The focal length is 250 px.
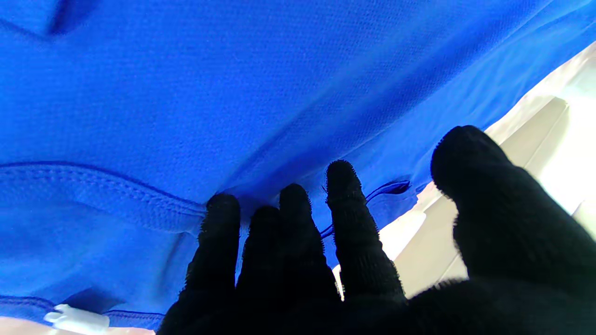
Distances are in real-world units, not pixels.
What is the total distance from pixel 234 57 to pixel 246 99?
0.018 m

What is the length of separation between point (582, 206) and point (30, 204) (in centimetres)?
60.2

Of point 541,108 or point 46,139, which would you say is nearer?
point 46,139

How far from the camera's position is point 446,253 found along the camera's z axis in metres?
0.379

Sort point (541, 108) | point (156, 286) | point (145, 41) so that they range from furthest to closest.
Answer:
point (541, 108), point (156, 286), point (145, 41)

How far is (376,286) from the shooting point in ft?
0.280

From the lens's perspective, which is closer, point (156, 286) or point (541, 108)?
point (156, 286)

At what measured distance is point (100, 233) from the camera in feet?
0.379

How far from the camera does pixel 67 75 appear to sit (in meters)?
0.076

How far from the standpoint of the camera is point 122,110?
9.0 centimetres

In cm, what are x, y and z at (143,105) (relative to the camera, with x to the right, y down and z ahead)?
(-5.7, -2.2, 9.2)

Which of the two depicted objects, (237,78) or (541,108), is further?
(541,108)

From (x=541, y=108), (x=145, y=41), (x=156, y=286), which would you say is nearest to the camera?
(x=145, y=41)

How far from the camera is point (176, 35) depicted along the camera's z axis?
8.2 cm

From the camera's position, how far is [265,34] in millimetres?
96

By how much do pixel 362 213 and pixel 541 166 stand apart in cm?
50.6

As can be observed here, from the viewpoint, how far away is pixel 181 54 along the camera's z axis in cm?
8.7

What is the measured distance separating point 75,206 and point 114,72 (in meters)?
0.060

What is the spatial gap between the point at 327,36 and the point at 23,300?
0.623 ft

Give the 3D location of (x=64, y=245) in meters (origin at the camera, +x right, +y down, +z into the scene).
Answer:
(-0.104, 0.035, 0.111)

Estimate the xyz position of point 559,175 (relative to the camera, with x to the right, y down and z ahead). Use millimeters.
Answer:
(430, 14, 413)

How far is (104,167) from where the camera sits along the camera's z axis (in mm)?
100
